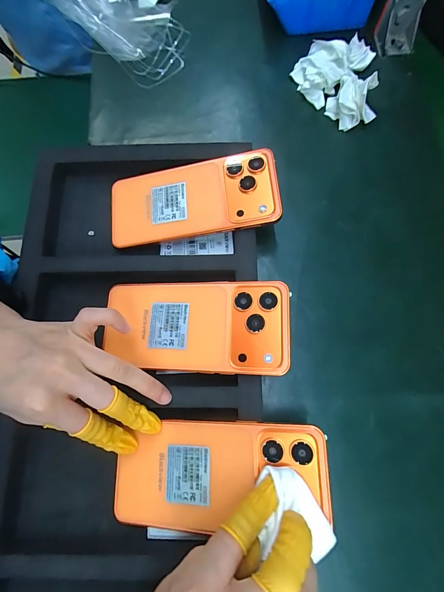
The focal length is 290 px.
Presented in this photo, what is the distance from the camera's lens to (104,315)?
215 millimetres

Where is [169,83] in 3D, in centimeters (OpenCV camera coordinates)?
(-6.3, -25.7, 35.2)

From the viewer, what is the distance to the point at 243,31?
38.7cm

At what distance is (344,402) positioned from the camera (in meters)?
0.257

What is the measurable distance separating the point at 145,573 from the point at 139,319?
187 millimetres

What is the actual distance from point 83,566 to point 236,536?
0.427ft

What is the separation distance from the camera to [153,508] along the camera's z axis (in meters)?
0.224

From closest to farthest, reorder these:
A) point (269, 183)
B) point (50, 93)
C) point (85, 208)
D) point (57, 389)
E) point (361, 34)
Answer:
1. point (57, 389)
2. point (269, 183)
3. point (85, 208)
4. point (361, 34)
5. point (50, 93)

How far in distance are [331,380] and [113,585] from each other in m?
0.228

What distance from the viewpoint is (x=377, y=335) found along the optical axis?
267mm

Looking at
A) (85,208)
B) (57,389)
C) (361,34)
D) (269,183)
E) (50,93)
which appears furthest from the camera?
(50,93)

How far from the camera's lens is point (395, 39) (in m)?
0.339

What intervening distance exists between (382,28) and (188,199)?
12.45 inches

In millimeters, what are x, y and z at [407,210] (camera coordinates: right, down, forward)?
(192, -88, 300)

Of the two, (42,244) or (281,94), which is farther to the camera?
(281,94)

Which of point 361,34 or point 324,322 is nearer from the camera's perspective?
point 324,322

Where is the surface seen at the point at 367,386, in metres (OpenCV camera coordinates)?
(0.130, 0.081, 0.259)

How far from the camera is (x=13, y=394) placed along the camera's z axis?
185 millimetres

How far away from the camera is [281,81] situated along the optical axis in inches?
13.67

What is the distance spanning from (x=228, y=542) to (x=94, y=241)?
0.268m

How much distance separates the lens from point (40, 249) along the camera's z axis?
27.4 centimetres

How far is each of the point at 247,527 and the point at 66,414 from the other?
136 mm

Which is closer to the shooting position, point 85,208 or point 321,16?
point 85,208
